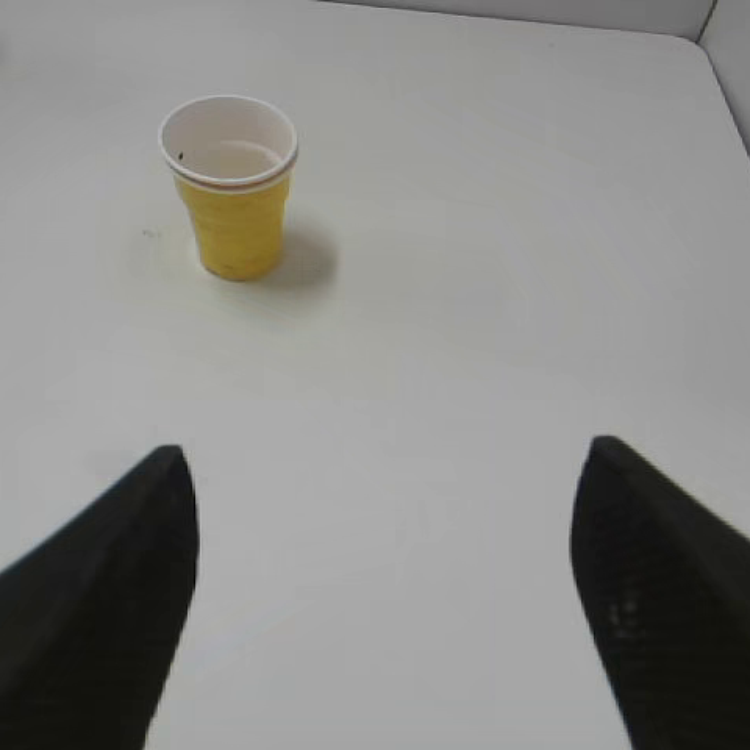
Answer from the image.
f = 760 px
- teleop here, will the cup at (232, 188) fit between the pads at 100 mm open? Write 1 for yes and 0 for no.
- 1
- Give an estimate of the overall length of the cup at (232, 188).
- about 97 mm
- depth of the cup at (232, 188)
- about 376 mm
